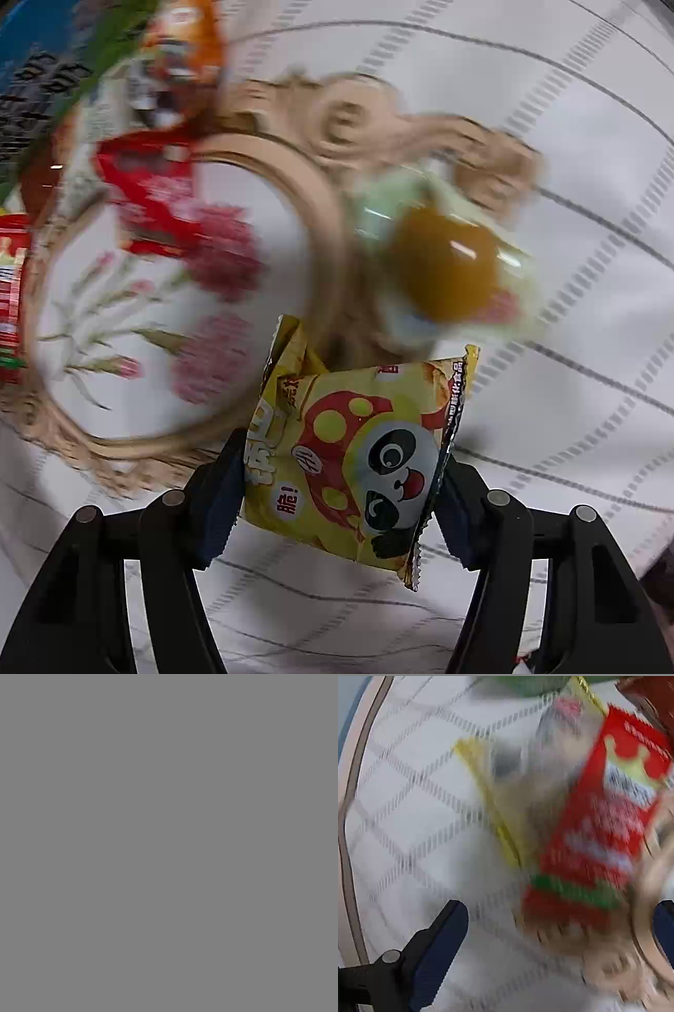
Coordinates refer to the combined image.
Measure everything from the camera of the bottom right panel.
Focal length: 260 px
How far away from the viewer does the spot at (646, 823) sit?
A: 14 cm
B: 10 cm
A

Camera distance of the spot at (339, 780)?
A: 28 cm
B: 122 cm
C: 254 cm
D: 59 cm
A

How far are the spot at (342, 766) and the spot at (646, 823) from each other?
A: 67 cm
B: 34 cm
B

